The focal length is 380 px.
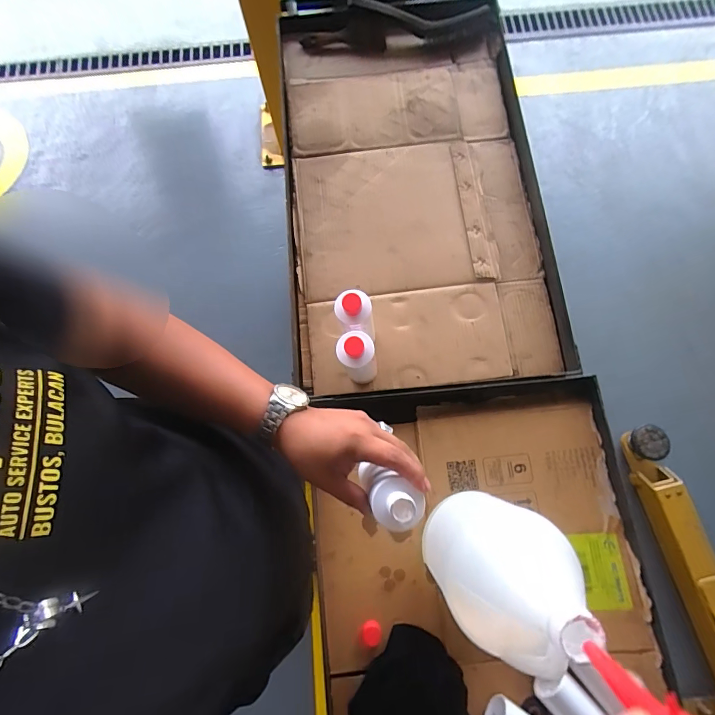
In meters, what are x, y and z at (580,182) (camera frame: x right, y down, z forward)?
(0.977, -0.765, 1.664)

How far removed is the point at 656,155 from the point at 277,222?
1706 mm

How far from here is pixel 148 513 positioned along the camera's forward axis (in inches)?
10.75

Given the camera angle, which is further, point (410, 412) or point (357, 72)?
point (357, 72)

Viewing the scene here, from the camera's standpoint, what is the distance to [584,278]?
1.738 metres

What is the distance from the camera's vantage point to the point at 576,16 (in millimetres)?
1917

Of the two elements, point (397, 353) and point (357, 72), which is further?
point (357, 72)

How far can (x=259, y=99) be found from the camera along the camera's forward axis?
73.93 inches

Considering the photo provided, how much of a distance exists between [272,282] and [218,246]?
33.6 cm

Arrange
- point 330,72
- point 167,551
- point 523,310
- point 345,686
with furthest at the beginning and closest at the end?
point 330,72, point 523,310, point 345,686, point 167,551

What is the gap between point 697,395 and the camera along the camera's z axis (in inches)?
66.69

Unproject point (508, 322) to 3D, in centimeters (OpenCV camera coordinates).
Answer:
(25.8, -6.0, 64.9)

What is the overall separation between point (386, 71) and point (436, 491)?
84.9 centimetres

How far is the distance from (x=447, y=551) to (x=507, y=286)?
1.473ft

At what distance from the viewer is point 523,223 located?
69.2 centimetres

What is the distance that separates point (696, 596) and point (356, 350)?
1475 mm

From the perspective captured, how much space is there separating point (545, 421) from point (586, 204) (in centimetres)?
149.4

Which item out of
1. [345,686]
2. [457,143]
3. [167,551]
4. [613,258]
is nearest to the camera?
[167,551]

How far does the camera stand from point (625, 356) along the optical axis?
1.767m

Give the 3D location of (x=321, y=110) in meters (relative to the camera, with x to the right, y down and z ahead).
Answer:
(-0.072, -0.499, 0.769)

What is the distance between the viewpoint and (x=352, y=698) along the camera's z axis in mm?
529

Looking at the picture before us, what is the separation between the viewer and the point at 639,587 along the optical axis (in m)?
0.524

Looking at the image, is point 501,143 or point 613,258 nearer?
point 501,143
